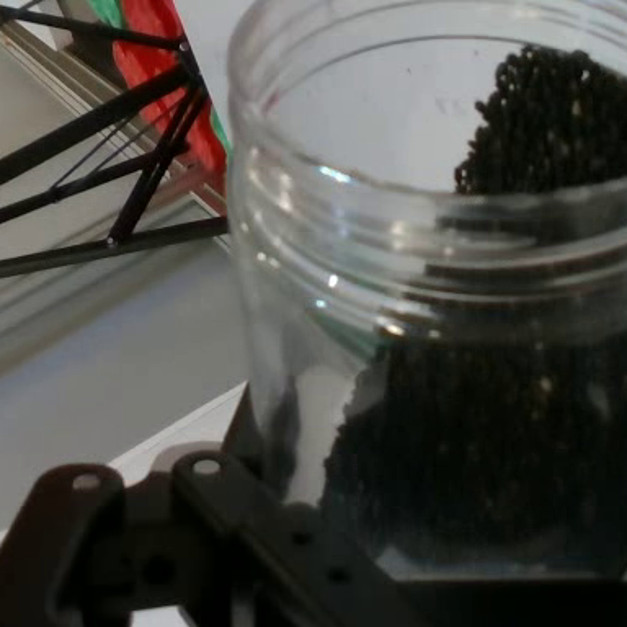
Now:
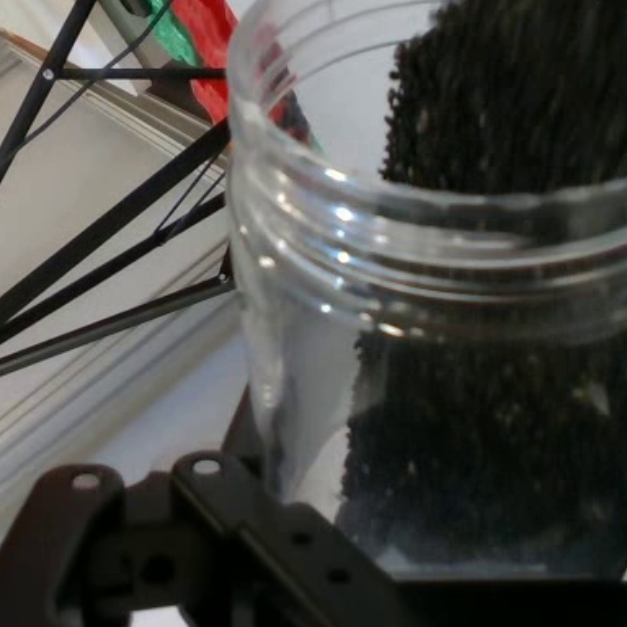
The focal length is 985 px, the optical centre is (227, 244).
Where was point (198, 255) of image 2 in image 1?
[91, 220]
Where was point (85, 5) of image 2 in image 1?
out of view
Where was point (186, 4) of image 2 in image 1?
out of view
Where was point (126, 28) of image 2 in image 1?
out of view
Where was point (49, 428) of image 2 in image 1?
out of view
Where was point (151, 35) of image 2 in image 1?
out of view
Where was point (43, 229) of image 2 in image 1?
out of view
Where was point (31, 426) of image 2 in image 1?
out of view
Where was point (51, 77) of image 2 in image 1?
out of view
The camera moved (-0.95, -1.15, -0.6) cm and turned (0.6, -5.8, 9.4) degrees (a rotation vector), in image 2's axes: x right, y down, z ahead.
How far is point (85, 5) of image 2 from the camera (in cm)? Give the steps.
In image 1: out of view, so can't triangulate
Depth: about 85.3 cm
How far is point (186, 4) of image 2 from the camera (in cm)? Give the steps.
In image 1: out of view, so can't triangulate
Depth: about 100.8 cm
